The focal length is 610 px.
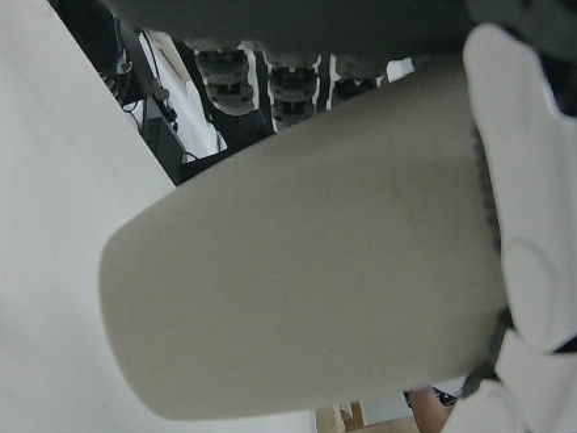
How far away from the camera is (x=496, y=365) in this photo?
0.319ft

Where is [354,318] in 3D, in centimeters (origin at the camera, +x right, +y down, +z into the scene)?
(1.2, 1.8, 10.7)

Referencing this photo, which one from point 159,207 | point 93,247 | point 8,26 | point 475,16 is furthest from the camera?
point 93,247

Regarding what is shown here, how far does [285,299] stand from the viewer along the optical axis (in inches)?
4.38

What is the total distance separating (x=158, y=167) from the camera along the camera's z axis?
78.8cm

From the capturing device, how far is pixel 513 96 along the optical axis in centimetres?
7.5

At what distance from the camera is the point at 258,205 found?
0.11 metres

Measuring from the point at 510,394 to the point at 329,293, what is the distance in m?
0.03

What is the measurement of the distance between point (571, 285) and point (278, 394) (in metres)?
0.06

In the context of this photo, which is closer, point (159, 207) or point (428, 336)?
point (428, 336)

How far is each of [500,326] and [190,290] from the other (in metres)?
0.06

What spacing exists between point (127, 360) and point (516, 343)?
0.259ft

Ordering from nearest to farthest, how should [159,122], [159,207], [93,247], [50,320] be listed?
[159,207], [50,320], [93,247], [159,122]

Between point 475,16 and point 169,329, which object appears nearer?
point 475,16

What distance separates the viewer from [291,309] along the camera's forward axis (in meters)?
0.11

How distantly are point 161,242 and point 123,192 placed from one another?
56.0cm

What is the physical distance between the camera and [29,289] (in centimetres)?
44.9

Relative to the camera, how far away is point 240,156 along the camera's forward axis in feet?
0.40

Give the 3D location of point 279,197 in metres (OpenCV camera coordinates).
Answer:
(-0.002, -0.003, 0.110)

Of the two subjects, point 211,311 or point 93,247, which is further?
point 93,247

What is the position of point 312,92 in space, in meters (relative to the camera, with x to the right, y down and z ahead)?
(0.007, -0.034, 0.168)

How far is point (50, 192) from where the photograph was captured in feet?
1.68
